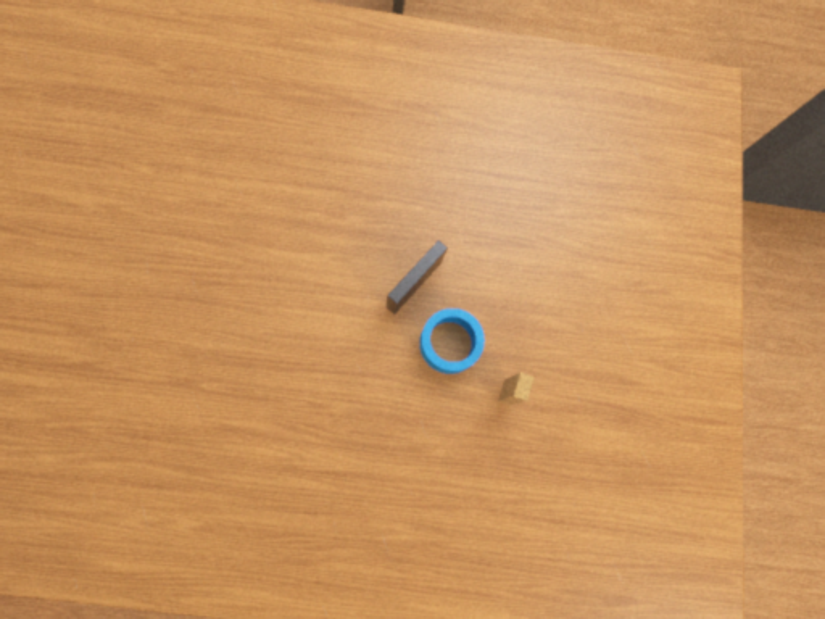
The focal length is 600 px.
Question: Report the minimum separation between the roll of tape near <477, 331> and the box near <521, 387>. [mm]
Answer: Roughly 59 millimeters.

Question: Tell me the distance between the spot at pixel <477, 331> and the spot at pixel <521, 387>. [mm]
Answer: Roughly 129 millimeters.

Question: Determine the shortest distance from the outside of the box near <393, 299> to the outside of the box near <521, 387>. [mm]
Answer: Roughly 213 millimeters.

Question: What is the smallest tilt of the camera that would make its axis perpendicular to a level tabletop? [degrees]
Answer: Roughly 13°.

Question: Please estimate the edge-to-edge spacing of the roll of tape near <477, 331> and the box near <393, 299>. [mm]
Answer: Roughly 52 millimeters.

